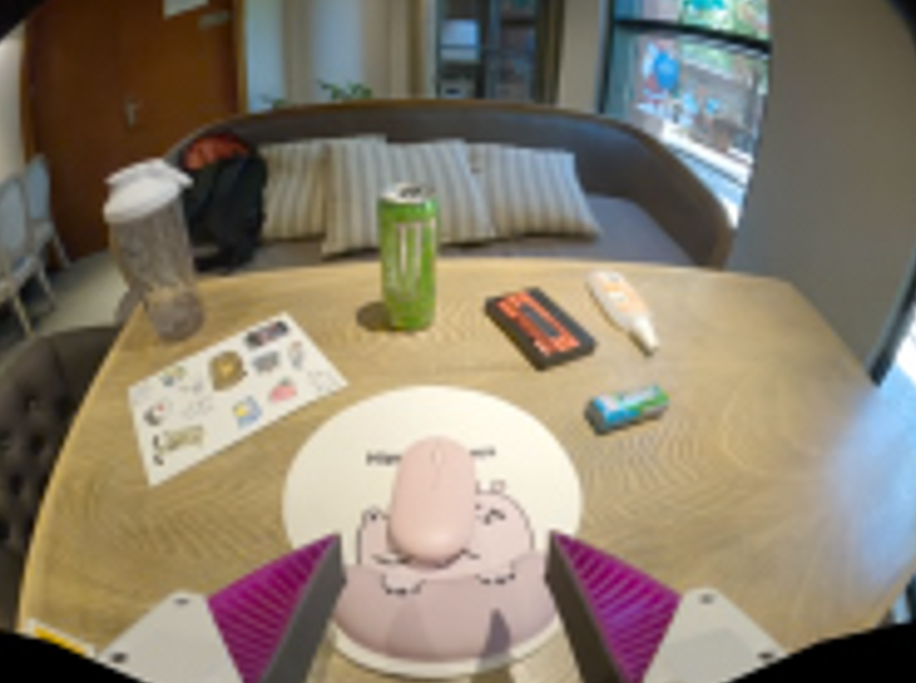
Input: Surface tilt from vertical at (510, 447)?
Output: approx. 89°
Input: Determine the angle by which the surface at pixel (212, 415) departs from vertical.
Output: approx. 89°
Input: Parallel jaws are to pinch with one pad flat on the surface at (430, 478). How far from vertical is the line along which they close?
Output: approx. 4°
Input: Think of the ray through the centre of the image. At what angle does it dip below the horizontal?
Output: approx. 39°
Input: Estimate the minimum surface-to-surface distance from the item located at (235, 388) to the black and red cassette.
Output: approx. 17.6 cm
